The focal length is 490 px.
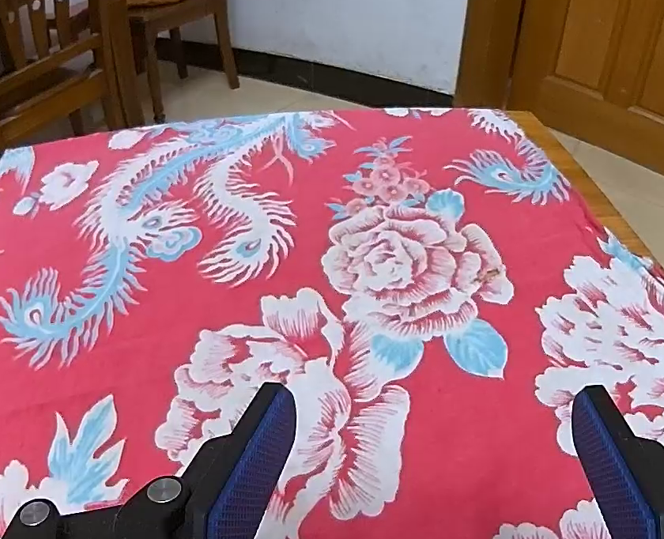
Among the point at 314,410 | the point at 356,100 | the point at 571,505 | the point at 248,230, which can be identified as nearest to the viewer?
the point at 571,505

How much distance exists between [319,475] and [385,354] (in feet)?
0.241

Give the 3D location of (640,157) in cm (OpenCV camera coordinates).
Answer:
(103.1, -38.8, 138.6)

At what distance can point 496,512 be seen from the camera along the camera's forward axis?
0.179m

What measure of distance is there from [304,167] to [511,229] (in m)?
0.166

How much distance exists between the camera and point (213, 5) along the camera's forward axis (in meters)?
1.606

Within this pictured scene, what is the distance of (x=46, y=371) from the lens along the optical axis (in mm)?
241

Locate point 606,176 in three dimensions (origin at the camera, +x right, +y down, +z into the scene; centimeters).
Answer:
(85.5, -29.9, 134.4)

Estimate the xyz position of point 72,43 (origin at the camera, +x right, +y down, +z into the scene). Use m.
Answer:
(-0.642, -0.512, 0.948)

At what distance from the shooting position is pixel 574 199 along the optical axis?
33.5cm

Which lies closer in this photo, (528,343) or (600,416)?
(600,416)

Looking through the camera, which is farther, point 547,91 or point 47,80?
point 547,91

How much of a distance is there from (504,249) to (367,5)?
4.773 feet

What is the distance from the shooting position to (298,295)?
27.9 centimetres

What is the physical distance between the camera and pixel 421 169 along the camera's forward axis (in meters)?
0.373

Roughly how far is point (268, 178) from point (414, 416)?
22.3 cm

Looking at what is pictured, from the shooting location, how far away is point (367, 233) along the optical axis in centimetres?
31.7

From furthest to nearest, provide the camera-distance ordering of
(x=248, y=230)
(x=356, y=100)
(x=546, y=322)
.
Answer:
(x=356, y=100)
(x=248, y=230)
(x=546, y=322)

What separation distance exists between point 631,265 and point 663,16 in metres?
1.364

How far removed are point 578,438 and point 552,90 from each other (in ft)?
5.495

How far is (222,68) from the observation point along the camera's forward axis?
1.997m

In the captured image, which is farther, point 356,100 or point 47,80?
point 356,100

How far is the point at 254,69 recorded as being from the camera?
190.9 cm
